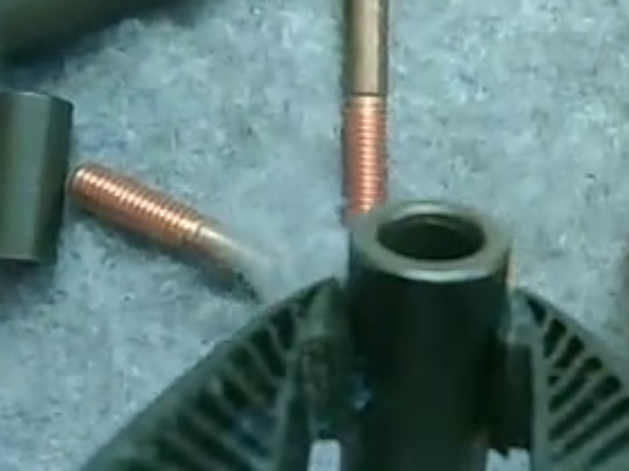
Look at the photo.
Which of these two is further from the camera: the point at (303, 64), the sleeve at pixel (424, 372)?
The point at (303, 64).
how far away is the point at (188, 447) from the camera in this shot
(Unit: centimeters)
9.9 centimeters.
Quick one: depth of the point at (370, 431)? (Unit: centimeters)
12.3 centimeters.
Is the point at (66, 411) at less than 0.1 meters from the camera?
No.
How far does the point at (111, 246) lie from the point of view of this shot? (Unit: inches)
8.8 inches.
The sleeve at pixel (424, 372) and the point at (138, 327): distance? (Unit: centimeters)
11.6 centimeters.
